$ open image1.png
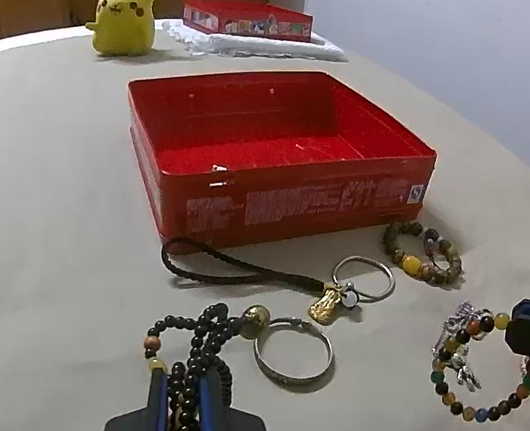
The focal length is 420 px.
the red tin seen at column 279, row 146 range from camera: 48 cm.
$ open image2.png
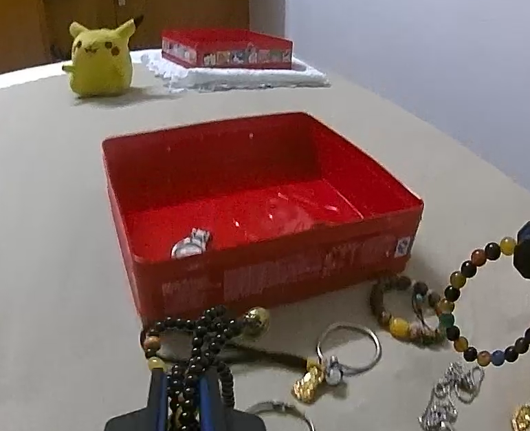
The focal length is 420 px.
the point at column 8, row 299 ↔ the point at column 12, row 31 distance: 204 cm.
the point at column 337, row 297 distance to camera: 34 cm.
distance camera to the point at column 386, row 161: 58 cm.
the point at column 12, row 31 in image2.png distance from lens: 173 cm.
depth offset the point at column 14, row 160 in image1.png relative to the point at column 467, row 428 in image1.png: 19 cm.
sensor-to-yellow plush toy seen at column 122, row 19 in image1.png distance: 72 cm.
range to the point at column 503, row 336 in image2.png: 31 cm.
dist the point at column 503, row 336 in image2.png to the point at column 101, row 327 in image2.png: 33 cm.
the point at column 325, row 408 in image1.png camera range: 22 cm.
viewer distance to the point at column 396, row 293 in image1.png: 30 cm.
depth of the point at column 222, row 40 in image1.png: 81 cm.
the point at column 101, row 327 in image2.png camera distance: 29 cm.
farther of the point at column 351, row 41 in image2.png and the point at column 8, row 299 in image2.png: The point at column 351, row 41 in image2.png.
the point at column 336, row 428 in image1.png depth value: 21 cm.
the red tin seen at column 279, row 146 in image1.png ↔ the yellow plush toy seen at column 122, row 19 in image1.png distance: 48 cm.
